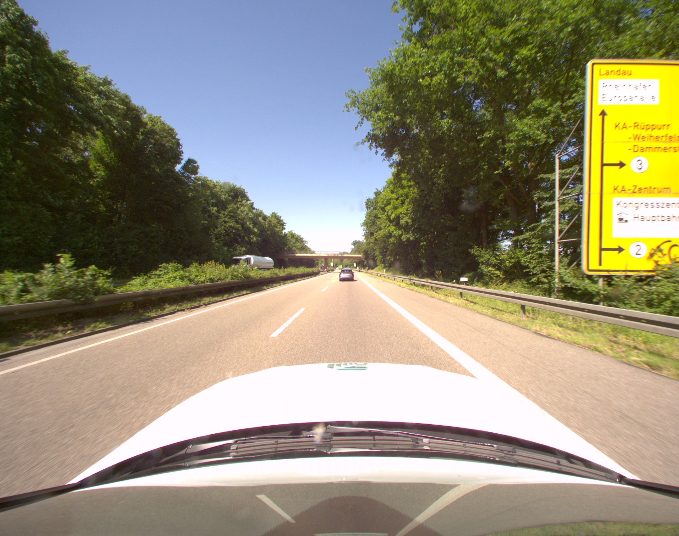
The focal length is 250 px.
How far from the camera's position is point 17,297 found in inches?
213

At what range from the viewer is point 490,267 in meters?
15.8

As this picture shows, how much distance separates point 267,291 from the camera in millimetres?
17352

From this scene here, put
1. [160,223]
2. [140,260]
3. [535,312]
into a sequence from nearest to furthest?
[535,312] < [140,260] < [160,223]

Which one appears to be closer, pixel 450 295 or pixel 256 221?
pixel 450 295

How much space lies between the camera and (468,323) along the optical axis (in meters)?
6.82

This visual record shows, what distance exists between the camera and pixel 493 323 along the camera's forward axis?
22.3ft

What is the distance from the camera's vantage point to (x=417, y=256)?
30.1m

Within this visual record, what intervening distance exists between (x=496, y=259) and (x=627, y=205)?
7.30 metres

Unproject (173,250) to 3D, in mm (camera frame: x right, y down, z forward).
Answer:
(-24126, -2307, 35898)

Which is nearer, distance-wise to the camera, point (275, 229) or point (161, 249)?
point (161, 249)

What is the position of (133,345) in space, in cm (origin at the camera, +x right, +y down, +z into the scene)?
(-433, 161, 521)

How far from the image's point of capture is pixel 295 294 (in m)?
15.2

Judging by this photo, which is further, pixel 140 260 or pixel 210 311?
pixel 140 260

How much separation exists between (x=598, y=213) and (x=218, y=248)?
171 feet

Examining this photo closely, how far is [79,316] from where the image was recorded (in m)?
7.00

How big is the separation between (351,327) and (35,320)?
287 inches

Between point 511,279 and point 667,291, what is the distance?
7.12 m

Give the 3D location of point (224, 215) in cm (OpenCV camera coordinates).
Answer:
(-2547, -1069, 5389)

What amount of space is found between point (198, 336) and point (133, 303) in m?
4.66

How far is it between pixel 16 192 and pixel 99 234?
297 inches

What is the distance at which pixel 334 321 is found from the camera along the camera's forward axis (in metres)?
7.25

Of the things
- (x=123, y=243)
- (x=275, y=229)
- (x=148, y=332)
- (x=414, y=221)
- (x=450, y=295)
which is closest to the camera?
(x=148, y=332)
